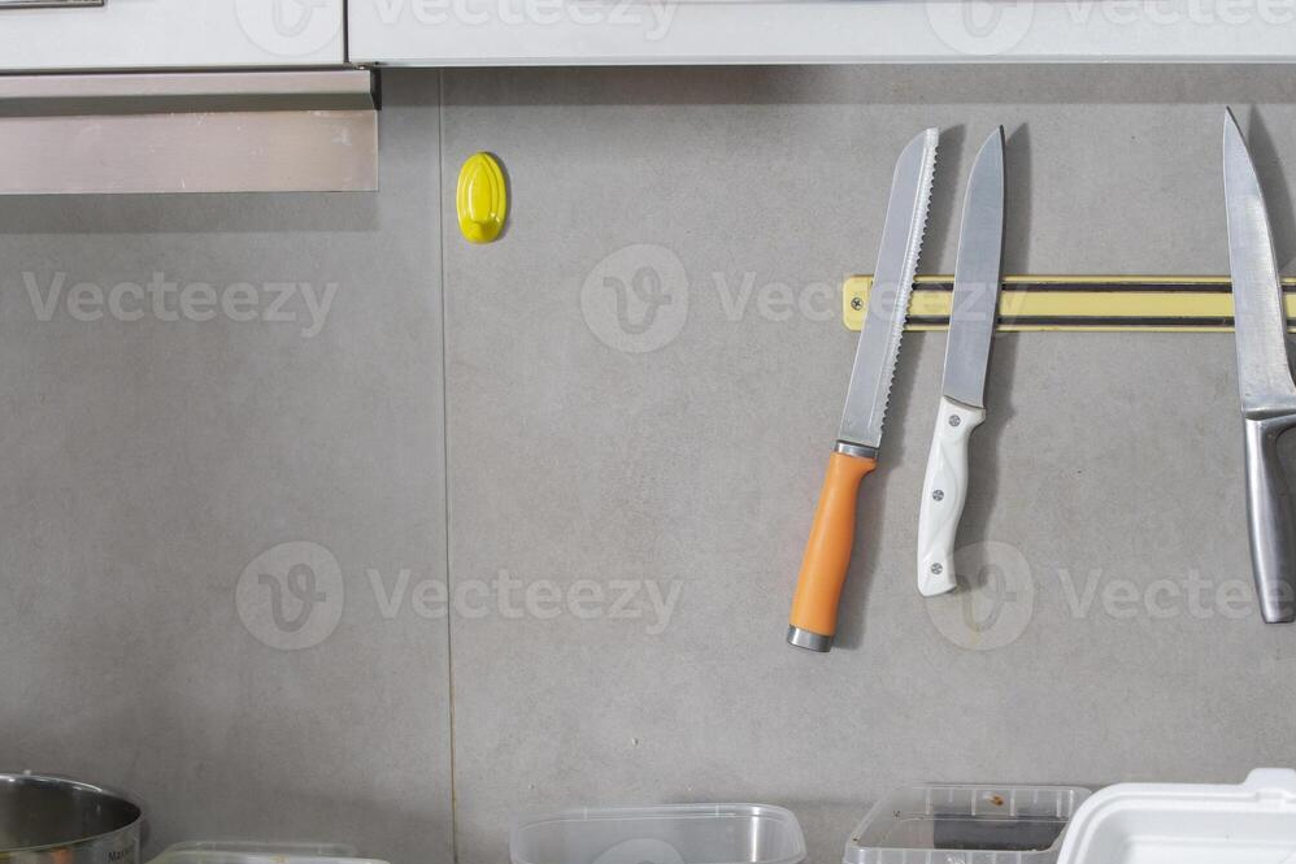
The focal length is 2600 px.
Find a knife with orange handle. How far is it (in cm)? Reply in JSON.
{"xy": [862, 399], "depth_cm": 150.1}
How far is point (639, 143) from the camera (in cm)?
152.1
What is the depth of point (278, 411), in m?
1.56
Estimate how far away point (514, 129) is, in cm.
152.3
